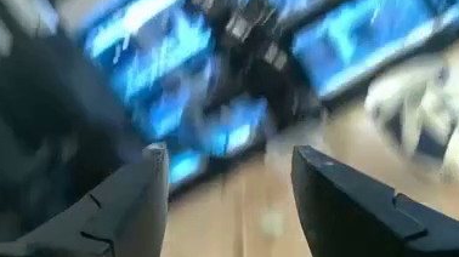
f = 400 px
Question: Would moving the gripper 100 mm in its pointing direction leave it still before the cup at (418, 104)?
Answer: yes

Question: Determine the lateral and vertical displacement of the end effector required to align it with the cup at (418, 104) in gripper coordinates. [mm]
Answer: right by 206, down by 89

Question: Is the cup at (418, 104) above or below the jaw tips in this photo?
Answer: above

